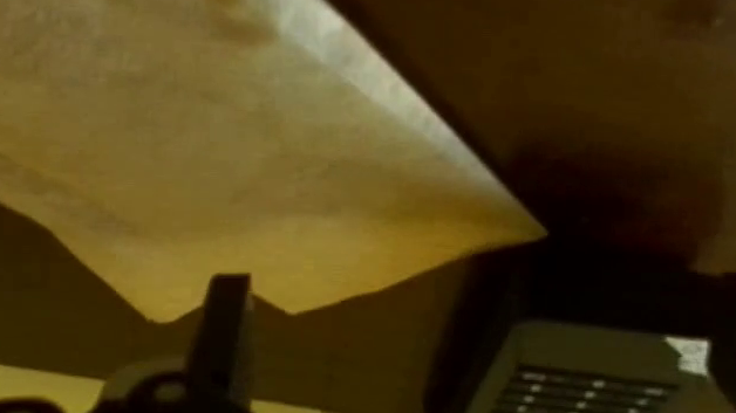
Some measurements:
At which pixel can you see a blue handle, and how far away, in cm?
Not visible
Depth of the surface at (566, 383) from the viewer?
22.2cm
What's the depth of the surface at (335, 293) in this frame?
24.6cm
